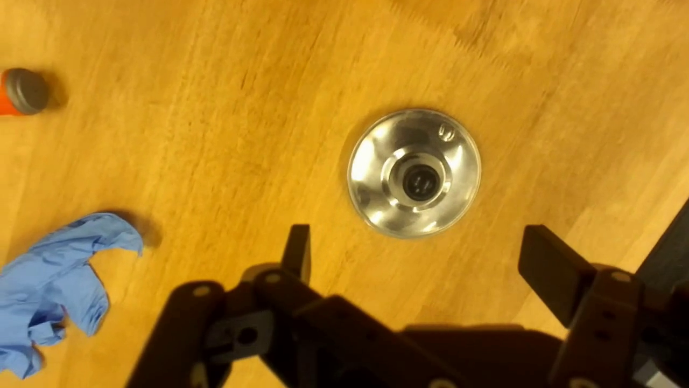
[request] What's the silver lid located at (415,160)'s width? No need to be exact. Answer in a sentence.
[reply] The true width of the silver lid located at (415,160) is 9 centimetres.
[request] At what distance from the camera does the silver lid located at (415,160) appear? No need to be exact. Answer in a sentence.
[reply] Measured from the camera, the silver lid located at (415,160) is 27 centimetres away.
